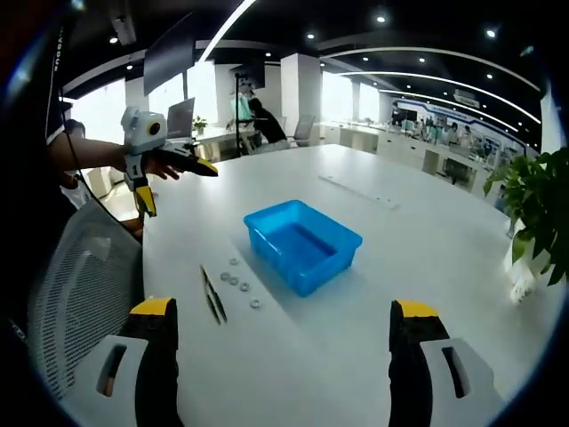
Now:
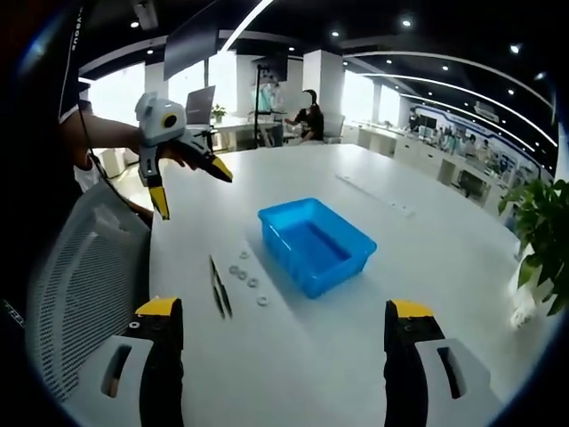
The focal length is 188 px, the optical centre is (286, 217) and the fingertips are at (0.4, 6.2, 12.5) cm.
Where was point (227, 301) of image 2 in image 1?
[221, 307]
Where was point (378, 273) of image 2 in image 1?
[366, 266]
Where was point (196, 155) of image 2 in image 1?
[180, 159]
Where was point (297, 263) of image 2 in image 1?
[285, 264]
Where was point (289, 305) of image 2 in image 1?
[281, 305]
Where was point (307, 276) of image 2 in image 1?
[296, 275]
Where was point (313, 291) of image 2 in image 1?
[303, 289]
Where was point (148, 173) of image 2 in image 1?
[135, 176]
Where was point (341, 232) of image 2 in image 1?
[327, 230]
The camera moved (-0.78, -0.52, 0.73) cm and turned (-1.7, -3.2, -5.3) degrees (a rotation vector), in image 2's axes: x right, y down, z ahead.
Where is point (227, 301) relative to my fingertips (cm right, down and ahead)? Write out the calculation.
In image 1: (221, 307)
Lens distortion: too large to triangulate
Estimated depth ≈ 22.4 cm
Right of the camera ≈ -7.8 cm
Down from the camera ≈ 11.1 cm
Offset = (right, down, depth) − fingertips = (-7.8, 11.1, 22.4) − (0.4, 6.2, 12.5) = (-8.2, 4.9, 9.9) cm
Between the fingers? no
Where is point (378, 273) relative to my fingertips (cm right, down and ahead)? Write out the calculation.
In image 1: (366, 266)
Lens distortion: too large to triangulate
Estimated depth ≈ 27.2 cm
Right of the camera ≈ 15.0 cm
Down from the camera ≈ 9.1 cm
Offset = (right, down, depth) − fingertips = (15.0, 9.1, 27.2) − (0.4, 6.2, 12.5) = (14.6, 2.9, 14.7) cm
Between the fingers? no
